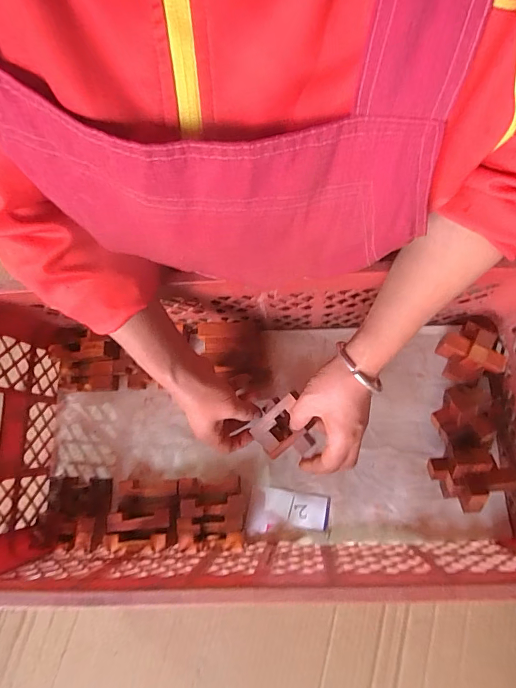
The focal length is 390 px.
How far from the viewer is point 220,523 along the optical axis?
19.32 inches

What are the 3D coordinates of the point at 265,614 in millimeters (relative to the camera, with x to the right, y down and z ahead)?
(12, 357, 503)

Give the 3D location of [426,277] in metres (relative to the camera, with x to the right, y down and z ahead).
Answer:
(0.156, -0.060, 0.353)

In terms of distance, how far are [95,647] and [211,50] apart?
659 mm

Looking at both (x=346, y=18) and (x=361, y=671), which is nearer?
(x=346, y=18)

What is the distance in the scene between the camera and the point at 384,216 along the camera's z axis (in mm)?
246

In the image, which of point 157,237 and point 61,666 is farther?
point 61,666

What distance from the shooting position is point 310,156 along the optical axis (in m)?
0.21

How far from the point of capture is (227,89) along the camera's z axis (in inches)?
7.77

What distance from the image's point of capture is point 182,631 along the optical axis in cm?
51.0

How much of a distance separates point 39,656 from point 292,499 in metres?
0.39

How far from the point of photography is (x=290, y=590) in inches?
13.62

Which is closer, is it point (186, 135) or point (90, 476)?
point (186, 135)

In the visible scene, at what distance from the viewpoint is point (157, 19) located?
17.9 centimetres

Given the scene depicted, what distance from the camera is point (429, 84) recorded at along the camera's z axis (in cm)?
18.2

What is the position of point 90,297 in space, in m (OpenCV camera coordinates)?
(-0.147, -0.041, 0.369)

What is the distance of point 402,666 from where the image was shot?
465 mm

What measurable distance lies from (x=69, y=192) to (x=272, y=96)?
143 mm

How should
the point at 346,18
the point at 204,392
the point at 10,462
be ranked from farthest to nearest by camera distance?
the point at 10,462, the point at 204,392, the point at 346,18

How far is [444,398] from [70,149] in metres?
0.49

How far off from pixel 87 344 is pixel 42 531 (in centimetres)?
24.7

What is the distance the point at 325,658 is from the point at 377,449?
0.27 meters

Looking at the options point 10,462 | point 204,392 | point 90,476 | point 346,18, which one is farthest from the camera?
point 90,476
